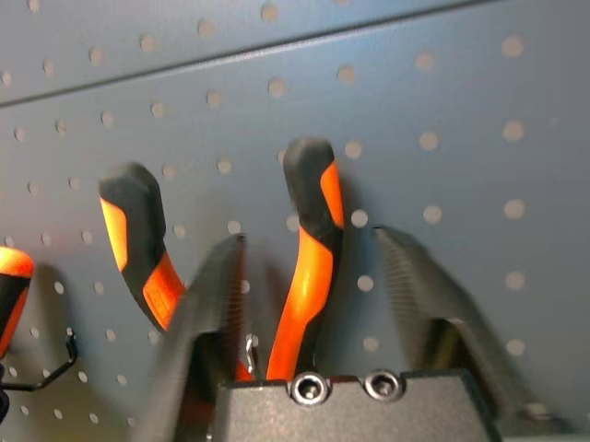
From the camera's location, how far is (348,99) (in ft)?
0.473

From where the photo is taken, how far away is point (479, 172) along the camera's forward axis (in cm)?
13.4

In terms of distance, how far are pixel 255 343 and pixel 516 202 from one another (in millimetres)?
128

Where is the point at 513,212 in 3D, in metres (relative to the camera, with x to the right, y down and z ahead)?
(0.083, -0.003, 0.133)

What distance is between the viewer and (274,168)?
15.8cm

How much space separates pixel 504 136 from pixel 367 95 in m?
0.052

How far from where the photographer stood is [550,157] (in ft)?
0.416

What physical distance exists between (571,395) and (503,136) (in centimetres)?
10.4

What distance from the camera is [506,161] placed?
131 mm

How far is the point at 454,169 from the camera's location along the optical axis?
0.447ft

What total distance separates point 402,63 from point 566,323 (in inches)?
4.57

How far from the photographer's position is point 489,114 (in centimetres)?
13.0

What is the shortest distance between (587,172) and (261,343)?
0.149 m

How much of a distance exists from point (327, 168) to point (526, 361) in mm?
110

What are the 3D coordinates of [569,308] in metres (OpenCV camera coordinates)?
(0.104, 0.033, 0.133)

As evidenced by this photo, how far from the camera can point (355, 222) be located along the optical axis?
0.495 feet

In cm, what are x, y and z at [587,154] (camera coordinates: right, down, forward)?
(10.2, -2.3, 12.3)

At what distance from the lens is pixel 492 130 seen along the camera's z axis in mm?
131
